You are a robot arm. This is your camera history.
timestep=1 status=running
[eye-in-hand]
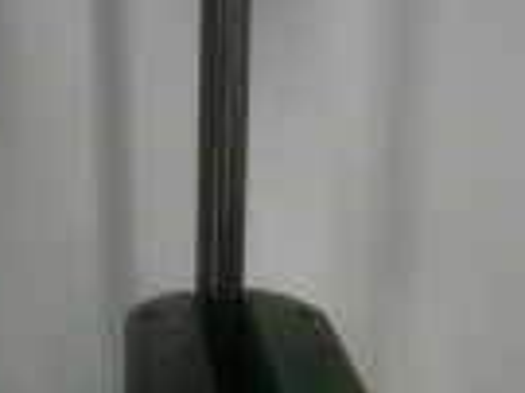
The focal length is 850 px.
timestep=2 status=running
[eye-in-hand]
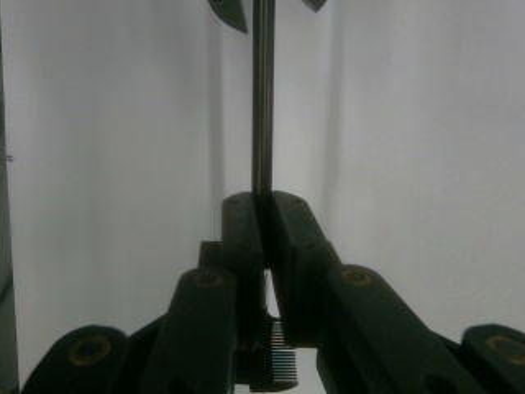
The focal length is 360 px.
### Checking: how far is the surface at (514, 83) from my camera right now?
15.8 cm

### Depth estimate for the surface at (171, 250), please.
16.1 cm

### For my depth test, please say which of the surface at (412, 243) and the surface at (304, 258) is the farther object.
the surface at (412, 243)

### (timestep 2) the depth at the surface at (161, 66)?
15.2 cm

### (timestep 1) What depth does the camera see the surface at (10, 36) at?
15.8 cm

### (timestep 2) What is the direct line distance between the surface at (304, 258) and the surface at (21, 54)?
15.7 cm

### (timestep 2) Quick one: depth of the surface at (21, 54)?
15.0 cm

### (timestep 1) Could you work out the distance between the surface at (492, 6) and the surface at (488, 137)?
2.4 cm

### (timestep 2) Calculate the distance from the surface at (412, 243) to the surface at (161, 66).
13.5 cm

